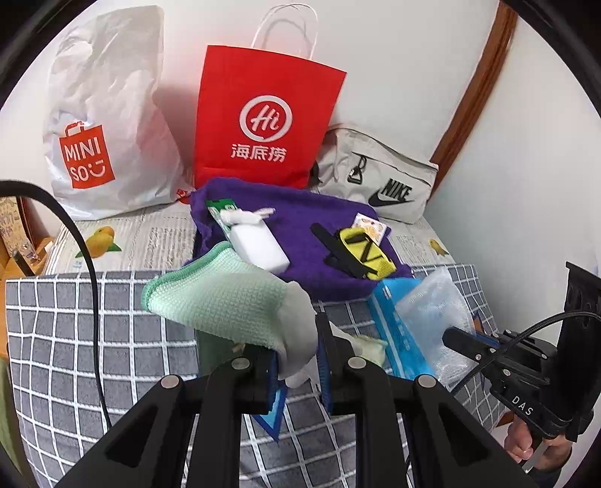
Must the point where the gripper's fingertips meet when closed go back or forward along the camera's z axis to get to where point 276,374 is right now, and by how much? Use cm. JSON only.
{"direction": "back", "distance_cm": 4.5}

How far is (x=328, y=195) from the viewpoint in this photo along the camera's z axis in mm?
448

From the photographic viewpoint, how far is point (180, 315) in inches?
3.12

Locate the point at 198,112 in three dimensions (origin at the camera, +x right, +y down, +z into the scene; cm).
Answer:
(-15.5, -23.3, 28.4)

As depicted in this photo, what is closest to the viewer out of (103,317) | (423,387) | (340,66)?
(423,387)

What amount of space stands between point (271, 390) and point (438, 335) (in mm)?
159

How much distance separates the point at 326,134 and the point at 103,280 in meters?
0.486

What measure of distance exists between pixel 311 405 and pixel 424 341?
14.4cm

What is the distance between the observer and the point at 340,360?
8.0 cm

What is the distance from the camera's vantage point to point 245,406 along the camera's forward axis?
6.4 centimetres

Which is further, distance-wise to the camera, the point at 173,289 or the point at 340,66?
the point at 340,66

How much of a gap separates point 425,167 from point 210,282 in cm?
59.8

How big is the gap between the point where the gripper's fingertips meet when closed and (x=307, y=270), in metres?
0.208

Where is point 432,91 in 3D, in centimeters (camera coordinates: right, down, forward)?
(38.8, -48.5, 43.6)

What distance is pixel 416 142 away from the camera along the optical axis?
0.583 m

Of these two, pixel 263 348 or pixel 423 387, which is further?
pixel 263 348

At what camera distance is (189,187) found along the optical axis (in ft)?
1.272

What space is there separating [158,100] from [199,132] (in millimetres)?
151

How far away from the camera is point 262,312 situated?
8.7 cm

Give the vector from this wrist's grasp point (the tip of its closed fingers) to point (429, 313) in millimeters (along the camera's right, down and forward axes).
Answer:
(109, 9, 34)

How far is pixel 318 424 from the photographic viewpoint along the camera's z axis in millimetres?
209

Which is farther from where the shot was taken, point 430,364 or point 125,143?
point 125,143

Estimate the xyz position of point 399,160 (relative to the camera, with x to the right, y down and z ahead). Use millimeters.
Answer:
(236, -230, 455)

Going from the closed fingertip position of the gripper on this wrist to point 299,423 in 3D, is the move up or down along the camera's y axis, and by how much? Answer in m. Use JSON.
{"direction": "down", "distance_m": 0.142}

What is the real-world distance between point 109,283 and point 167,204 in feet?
0.622

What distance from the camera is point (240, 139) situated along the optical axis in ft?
1.117

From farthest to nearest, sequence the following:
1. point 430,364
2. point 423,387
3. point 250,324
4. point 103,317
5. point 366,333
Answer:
point 366,333, point 103,317, point 430,364, point 250,324, point 423,387
